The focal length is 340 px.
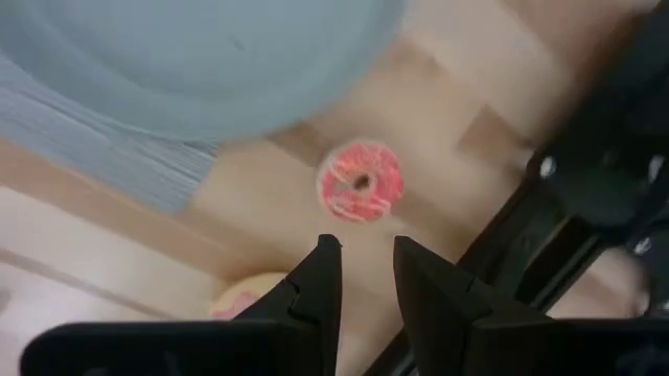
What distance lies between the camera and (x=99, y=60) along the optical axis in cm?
15.7

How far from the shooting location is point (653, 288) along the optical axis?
0.289 metres

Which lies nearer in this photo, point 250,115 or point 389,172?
point 250,115

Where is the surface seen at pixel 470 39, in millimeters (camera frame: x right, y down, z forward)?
(75, -84, 187)

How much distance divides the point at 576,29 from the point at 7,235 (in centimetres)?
34.1

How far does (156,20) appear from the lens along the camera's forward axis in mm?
155

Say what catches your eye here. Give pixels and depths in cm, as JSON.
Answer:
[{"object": "tiny red donut", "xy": [360, 180], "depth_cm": 18.9}]

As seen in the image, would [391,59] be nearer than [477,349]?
No

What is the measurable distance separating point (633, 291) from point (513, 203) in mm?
170

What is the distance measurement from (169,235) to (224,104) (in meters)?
0.087

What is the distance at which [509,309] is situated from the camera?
2.37 inches

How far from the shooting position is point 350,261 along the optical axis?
228mm

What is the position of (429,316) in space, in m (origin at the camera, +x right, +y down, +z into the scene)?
(0.021, 0.028, 0.075)

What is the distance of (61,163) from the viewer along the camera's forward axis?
17.4cm

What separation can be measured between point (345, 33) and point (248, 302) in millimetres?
161

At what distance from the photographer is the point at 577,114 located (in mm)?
194

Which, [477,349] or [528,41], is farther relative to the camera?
[528,41]

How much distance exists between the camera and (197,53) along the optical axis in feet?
0.532
